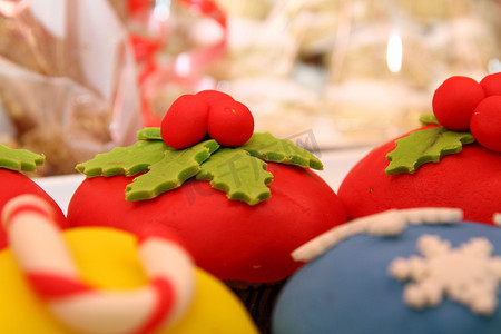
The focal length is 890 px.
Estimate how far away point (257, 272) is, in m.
0.232
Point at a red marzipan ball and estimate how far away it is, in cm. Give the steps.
Position in the image: (457, 101)
Edges: (445, 127), (468, 77)
Apparent size = √((468 − 445)² + (127 − 77)²) = 55 px
Real size ≈ 1.5 cm
Distance = focal length × real size ÷ apparent size = 890 × 1.5 ÷ 55 = 24.3 cm
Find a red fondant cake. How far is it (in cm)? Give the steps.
Position in the image: (222, 219)
Edges: (68, 210), (342, 222)
Apparent size = √((342 − 68)² + (222 − 210)²) = 274 px
Real size ≈ 7.1 cm
Distance = focal length × real size ÷ apparent size = 890 × 7.1 ÷ 274 = 23.1 cm
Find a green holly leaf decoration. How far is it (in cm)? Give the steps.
Position in the image: (197, 164)
Edges: (77, 166), (320, 164)
Apparent size = √((320 − 77)² + (166 − 164)²) = 243 px
Real size ≈ 6.4 cm
Distance = focal length × real size ÷ apparent size = 890 × 6.4 ÷ 243 = 23.4 cm
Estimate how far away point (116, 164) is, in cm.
24.4
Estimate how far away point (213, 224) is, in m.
0.226
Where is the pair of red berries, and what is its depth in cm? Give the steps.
Position in the image: (206, 120)
Edges: (161, 123), (253, 118)
Apparent size = √((253 − 161)² + (123 − 118)²) = 92 px
Real size ≈ 2.5 cm
Distance = focal length × real size ÷ apparent size = 890 × 2.5 ÷ 92 = 24.2 cm
